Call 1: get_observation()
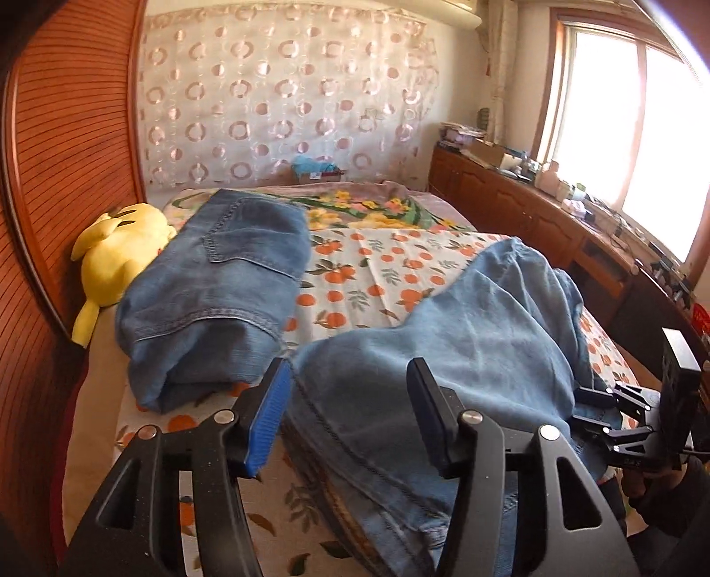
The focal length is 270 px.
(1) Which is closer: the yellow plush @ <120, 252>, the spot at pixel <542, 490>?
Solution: The spot at pixel <542, 490>.
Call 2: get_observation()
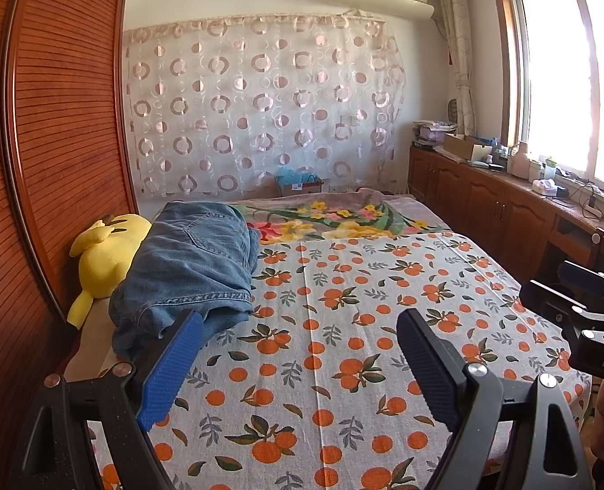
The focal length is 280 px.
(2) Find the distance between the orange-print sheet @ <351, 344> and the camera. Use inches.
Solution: Approximately 12.3 in.
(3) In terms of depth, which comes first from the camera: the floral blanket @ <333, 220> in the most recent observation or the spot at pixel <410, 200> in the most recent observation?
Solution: The floral blanket @ <333, 220> in the most recent observation.
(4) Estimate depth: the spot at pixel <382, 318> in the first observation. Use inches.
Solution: Approximately 11.6 in.
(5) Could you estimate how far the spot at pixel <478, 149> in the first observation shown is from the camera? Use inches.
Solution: Approximately 63.5 in.
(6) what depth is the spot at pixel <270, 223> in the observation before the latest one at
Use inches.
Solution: Approximately 12.4 in.
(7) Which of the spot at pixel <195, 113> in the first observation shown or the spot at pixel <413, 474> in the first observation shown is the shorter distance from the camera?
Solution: The spot at pixel <413, 474> in the first observation shown.
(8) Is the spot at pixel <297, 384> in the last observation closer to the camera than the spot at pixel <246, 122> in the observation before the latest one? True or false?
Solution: True.
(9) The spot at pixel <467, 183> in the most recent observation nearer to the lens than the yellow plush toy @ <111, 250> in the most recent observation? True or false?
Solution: False.
